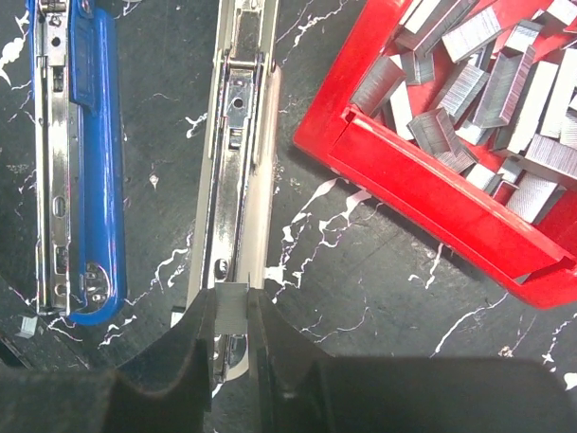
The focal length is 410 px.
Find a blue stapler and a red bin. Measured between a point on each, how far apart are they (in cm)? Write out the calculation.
Blue stapler: at (74, 49), depth ≈ 17.4 cm
Red bin: at (560, 261), depth ≈ 14.4 cm
Gap in the image plane ≈ 20.4 cm
Depth gap = 17.4 − 14.4 = 3.0 cm
Straight-line distance = √(gap in the image plane² + depth gap²) = √(20.4² + 3.0²) = 20.6 cm
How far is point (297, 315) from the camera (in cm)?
20.2
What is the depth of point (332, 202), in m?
0.195
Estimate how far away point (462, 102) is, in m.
0.174
